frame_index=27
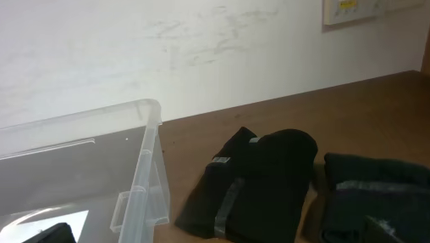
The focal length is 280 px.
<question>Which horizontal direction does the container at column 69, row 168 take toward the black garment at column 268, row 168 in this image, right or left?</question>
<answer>right</answer>
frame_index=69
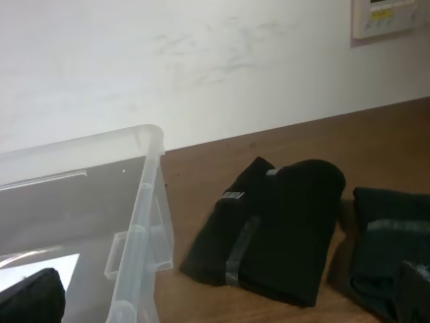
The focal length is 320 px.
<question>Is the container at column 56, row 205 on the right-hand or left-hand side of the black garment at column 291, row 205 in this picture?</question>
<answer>left</answer>
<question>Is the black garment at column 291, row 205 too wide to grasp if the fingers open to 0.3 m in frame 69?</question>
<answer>Nope.</answer>
